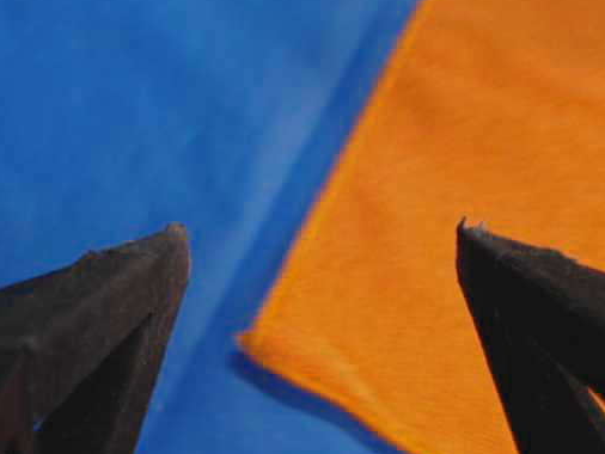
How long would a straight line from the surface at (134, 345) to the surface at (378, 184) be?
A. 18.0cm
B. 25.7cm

A

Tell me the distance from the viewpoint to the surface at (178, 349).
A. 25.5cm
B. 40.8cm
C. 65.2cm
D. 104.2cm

A

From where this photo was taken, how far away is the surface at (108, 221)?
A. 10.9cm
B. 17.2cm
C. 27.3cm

C

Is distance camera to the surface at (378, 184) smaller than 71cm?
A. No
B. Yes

B

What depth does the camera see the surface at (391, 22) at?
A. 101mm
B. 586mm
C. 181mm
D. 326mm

D

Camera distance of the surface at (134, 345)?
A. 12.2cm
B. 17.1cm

A

